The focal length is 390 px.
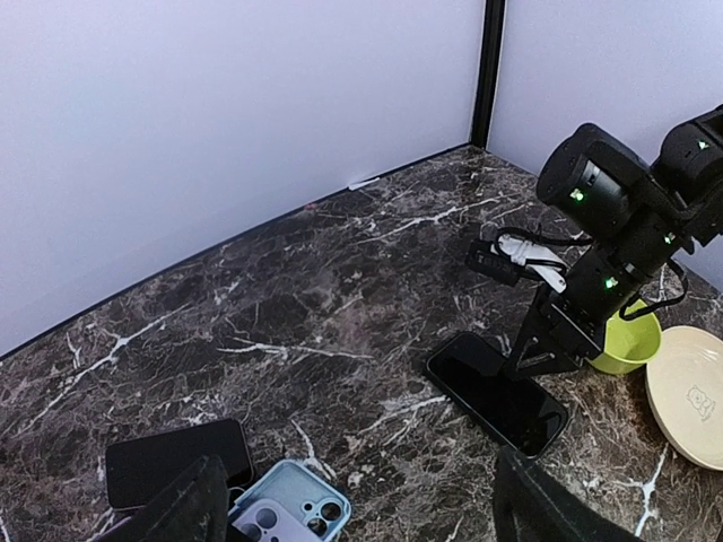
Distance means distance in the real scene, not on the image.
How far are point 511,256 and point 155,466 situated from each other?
37.1cm

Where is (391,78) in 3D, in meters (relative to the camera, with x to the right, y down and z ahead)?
(0.067, -0.333, 0.606)

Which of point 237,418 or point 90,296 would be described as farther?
point 90,296

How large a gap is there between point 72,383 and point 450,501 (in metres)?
0.43

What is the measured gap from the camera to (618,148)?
0.697ft

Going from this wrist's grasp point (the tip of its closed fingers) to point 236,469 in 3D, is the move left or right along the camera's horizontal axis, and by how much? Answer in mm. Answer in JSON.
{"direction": "left", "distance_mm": 104}

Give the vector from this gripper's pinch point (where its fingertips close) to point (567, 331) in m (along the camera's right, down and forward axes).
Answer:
(0.167, -0.008, 0.179)

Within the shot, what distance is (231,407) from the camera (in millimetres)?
356

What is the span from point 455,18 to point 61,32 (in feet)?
2.13

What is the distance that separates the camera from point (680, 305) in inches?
16.81

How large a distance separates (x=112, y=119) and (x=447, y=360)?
0.47 metres

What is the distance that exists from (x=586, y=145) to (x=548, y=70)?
0.56m

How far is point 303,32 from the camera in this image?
0.47 metres

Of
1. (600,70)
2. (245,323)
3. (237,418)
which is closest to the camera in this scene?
(237,418)

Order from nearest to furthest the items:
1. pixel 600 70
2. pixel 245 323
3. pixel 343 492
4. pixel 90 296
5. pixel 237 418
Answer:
pixel 343 492 < pixel 237 418 < pixel 245 323 < pixel 90 296 < pixel 600 70

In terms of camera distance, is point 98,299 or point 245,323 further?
point 98,299

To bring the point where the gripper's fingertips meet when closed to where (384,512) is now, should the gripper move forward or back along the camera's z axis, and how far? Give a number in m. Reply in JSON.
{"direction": "forward", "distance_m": 0.188}

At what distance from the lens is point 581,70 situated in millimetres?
570

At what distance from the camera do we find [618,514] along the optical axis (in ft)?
0.81

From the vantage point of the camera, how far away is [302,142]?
573 mm

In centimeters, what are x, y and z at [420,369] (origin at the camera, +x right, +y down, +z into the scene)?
(7.0, 9.9, 38.6)

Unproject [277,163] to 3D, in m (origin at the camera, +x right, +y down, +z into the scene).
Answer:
(-0.114, -0.166, 0.565)

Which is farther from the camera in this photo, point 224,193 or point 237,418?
point 224,193

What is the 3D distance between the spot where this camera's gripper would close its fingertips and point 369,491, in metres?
0.24

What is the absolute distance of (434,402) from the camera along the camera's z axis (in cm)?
35.7

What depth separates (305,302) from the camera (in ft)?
1.51

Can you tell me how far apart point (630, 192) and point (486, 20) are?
0.64m
